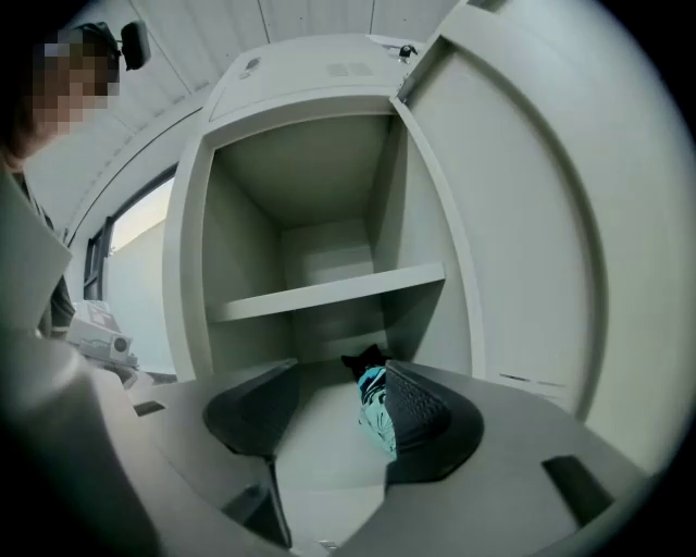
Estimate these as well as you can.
The direct distance between the folded teal-and-black umbrella at (374,408) and the thin horizontal shelf at (325,292) works out to 14 centimetres.
Ranking the folded teal-and-black umbrella at (374,408) and the spot at pixel (203,361) by depth, the farther comes out as the folded teal-and-black umbrella at (374,408).
Along the camera's viewing axis, the spot at pixel (314,215) is 48 centimetres out.
The distance from the spot at pixel (203,361) to the spot at pixel (467,299) is 24 centimetres.
Between the spot at pixel (422,140) and the spot at pixel (299,214), the greater distance from the camera belongs to the spot at pixel (299,214).
The z-distance from the camera to the spot at pixel (394,273) is 18 centimetres.
